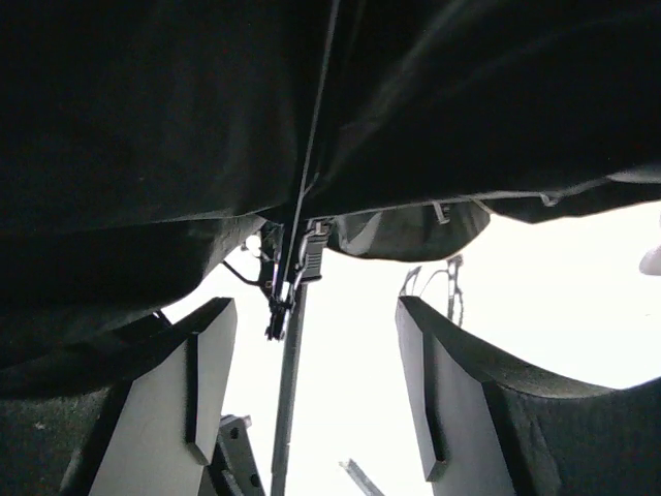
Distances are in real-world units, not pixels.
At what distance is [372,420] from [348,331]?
0.658ft

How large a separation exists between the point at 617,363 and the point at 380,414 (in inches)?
18.51

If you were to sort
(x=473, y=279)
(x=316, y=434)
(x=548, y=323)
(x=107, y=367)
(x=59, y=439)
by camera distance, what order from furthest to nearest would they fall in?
(x=316, y=434) → (x=473, y=279) → (x=548, y=323) → (x=107, y=367) → (x=59, y=439)

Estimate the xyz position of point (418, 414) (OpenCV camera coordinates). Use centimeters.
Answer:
(2.3, 4.4, 10.9)

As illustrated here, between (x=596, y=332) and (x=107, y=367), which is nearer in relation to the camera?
(x=107, y=367)

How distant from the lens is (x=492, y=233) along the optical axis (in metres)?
0.580

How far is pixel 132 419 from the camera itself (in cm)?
6.9

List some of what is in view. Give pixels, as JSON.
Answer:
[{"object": "black fabric", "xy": [207, 103]}, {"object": "shaft", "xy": [287, 399]}]

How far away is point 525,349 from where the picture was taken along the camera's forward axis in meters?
0.466

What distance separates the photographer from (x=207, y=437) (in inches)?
4.29

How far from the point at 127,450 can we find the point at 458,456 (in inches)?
2.34

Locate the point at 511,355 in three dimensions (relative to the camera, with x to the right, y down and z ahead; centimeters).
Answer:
(3.8, 2.3, 8.7)

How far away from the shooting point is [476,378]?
0.070m

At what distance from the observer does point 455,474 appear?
79 mm

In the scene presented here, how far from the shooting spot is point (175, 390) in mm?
88

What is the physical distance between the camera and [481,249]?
59.4 centimetres

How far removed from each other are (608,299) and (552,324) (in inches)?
2.73
